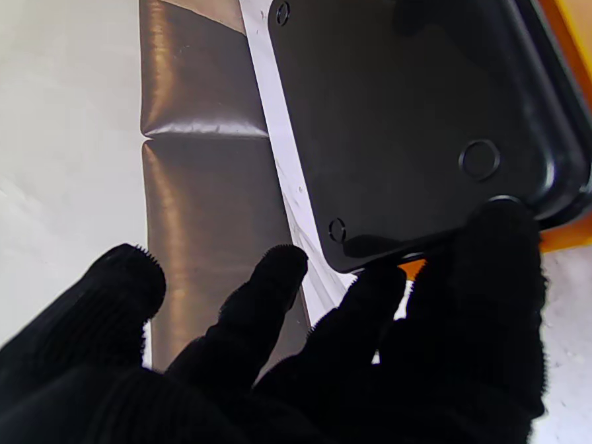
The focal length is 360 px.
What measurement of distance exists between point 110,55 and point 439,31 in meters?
0.512

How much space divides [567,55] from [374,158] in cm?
5.8

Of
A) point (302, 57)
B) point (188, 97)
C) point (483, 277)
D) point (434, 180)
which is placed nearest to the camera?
point (483, 277)

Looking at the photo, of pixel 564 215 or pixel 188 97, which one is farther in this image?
pixel 188 97

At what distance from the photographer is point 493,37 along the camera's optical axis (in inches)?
4.07

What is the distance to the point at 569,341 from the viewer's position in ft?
0.599

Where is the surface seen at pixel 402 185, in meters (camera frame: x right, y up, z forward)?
(0.035, 0.012, 0.128)

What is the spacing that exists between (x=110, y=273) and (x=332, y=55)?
0.125 m

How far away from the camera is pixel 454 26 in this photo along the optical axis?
11.2cm

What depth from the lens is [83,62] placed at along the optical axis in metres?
0.462

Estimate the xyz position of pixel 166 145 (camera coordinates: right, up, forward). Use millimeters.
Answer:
(-175, 103, 467)

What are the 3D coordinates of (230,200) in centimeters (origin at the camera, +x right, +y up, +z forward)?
(-8.8, 2.8, 47.1)

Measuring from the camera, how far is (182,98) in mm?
510

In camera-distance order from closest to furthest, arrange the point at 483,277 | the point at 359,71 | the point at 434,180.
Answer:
the point at 483,277
the point at 434,180
the point at 359,71

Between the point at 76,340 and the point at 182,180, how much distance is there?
1.355ft

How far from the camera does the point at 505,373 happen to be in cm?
8.2

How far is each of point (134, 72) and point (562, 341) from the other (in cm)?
54.3

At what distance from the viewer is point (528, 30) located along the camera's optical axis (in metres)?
0.100

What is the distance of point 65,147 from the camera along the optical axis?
409mm

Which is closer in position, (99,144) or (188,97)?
(99,144)

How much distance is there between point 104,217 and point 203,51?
0.321 metres

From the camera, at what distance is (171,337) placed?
382 mm

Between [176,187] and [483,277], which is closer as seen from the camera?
[483,277]
